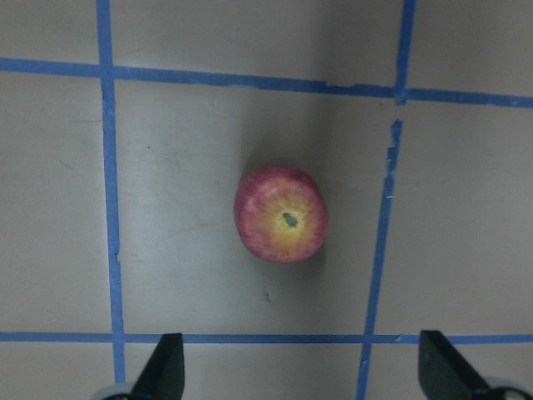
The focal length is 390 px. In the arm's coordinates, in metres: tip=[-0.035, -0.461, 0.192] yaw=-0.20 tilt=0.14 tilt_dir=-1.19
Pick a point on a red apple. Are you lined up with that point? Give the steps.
Red apple: at (280, 212)
Going straight down, the gripper lands at: (272, 241)
Error right in the image ≈ 0.006 m
Error up in the image ≈ 0.021 m
Image right, in the arm's axes = (cos(yaw), sin(yaw)) = (cos(-0.20), sin(-0.20)) = (0.980, -0.199)
Image up, in the arm's axes = (-sin(yaw), cos(yaw)) = (0.199, 0.980)
Move = error right × image right + error up × image up = 0.006 × (0.980, -0.199) + 0.021 × (0.199, 0.980) = (0.010, 0.019) m
Target = tip + move = (-0.035, -0.461) + (0.010, 0.019) = (-0.025, -0.442) m
Distance to move = √(0.010² + 0.019²) = 0.021 m
Lined up (within 0.02 m)? 0.021 ≥ 0.02, so no
